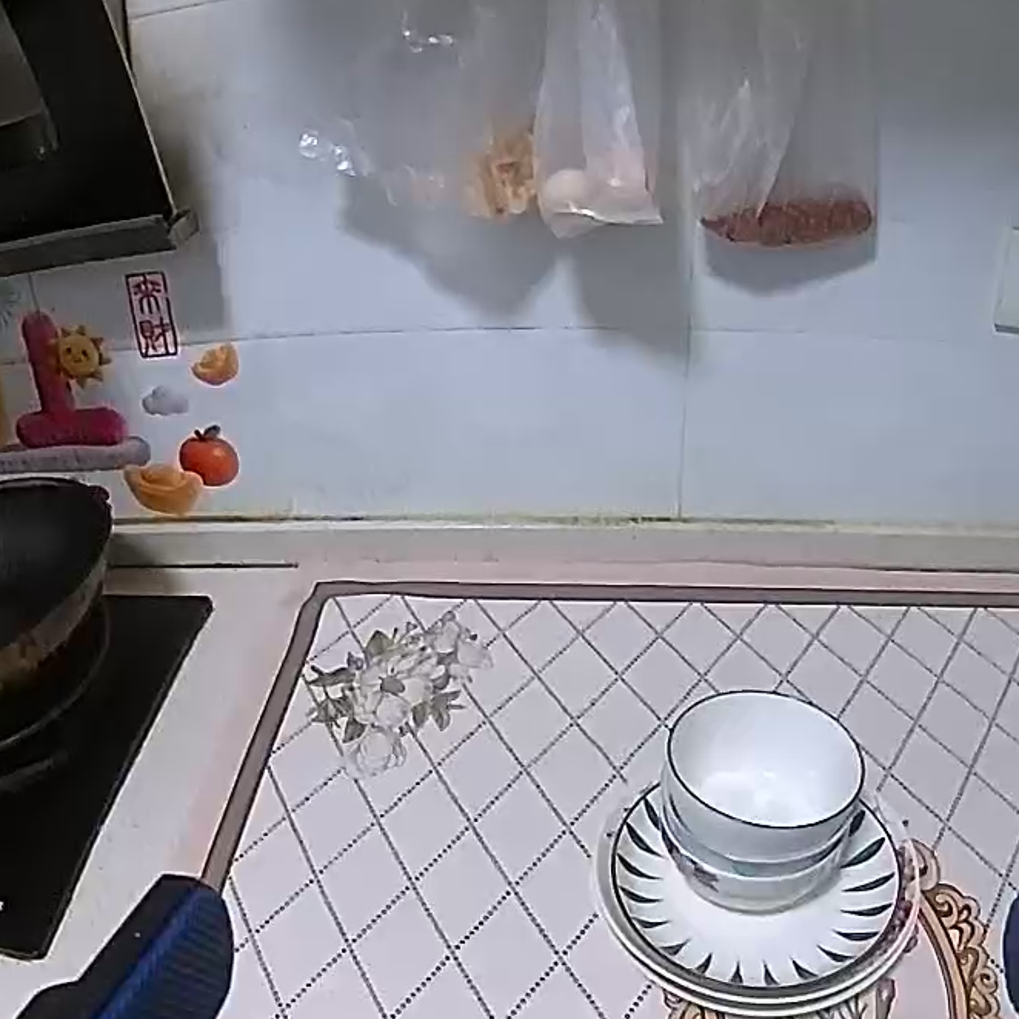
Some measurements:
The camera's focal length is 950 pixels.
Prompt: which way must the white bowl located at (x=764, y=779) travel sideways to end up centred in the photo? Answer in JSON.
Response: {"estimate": "left"}

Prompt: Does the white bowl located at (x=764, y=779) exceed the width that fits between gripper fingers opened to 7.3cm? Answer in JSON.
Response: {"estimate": true}

